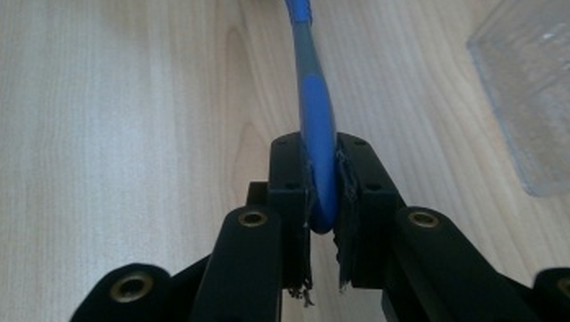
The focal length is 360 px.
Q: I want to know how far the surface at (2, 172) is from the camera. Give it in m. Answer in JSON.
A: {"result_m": 0.165}
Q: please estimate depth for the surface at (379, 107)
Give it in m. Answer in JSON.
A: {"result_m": 0.194}
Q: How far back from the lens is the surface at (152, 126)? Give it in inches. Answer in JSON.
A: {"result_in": 7.0}
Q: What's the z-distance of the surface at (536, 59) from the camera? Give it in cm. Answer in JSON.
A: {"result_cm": 16.6}
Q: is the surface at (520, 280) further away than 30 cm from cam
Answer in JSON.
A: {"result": false}
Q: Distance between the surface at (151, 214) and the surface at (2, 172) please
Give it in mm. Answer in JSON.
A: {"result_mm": 73}
